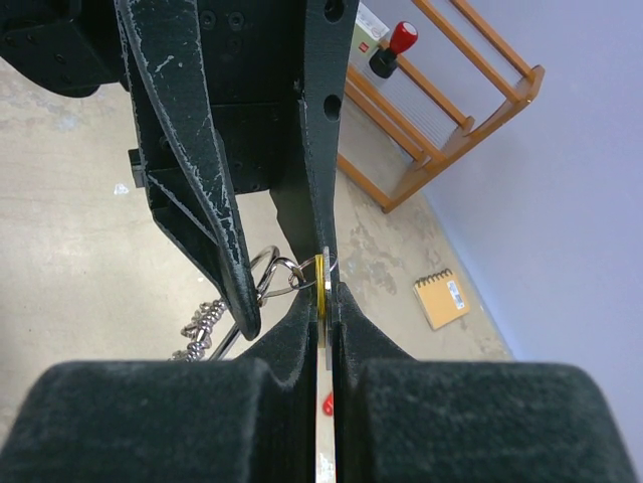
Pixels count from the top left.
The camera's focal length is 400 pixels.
farther from viewpoint the surface at (470, 92) vs the yellow-edged key at (322, 287): The surface at (470, 92)
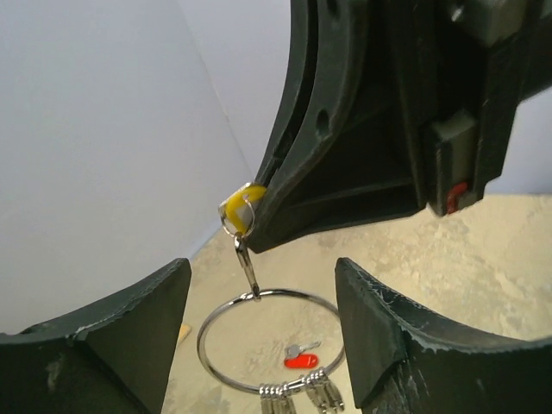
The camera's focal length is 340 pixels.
farther from viewpoint the small silver key at (297, 349) vs the surface at (420, 105): The small silver key at (297, 349)
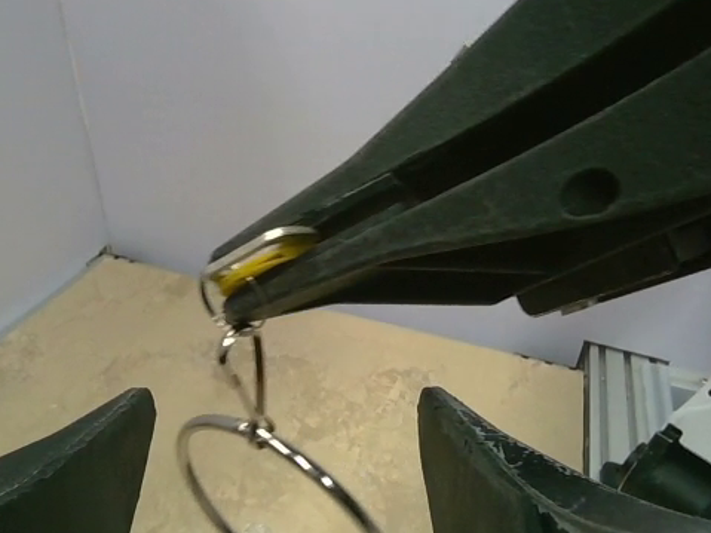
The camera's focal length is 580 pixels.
farther from viewpoint the bench at (58, 373) vs the yellow tag at (266, 254): The bench
